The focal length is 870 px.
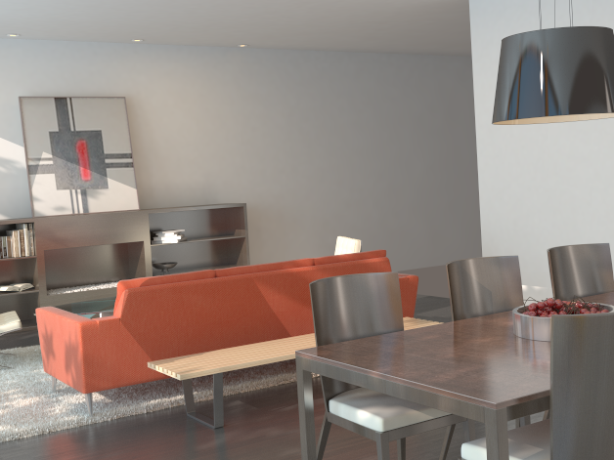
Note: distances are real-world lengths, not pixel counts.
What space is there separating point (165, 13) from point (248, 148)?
2872 millimetres

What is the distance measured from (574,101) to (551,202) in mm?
4744

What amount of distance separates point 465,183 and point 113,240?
5.85 meters

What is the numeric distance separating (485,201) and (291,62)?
4.04 metres

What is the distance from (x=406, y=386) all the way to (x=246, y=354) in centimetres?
253

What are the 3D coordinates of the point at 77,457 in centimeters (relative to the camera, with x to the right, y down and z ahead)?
(-122, 121, 470)

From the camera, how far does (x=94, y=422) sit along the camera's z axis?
5372 millimetres

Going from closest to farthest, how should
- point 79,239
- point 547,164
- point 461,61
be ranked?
point 547,164 < point 79,239 < point 461,61

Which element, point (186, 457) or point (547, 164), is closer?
point (186, 457)

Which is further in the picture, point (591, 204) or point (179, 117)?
point (179, 117)

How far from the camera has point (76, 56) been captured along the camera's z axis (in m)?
10.0

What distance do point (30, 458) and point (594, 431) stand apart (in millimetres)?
3236

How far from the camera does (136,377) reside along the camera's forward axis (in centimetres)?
550

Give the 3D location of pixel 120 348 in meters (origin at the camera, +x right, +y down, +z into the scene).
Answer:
(-1.14, 0.73, 5.40)

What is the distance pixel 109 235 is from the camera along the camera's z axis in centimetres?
959

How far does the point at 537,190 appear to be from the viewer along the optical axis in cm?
801

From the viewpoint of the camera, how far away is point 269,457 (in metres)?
4.48

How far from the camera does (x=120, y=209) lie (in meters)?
9.97

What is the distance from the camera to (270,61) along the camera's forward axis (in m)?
11.4

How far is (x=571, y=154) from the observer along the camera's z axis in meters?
7.62

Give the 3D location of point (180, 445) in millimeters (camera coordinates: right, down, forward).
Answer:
(-688, 1175, 4787)

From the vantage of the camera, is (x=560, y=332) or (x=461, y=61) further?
(x=461, y=61)

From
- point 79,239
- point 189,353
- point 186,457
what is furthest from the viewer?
point 79,239
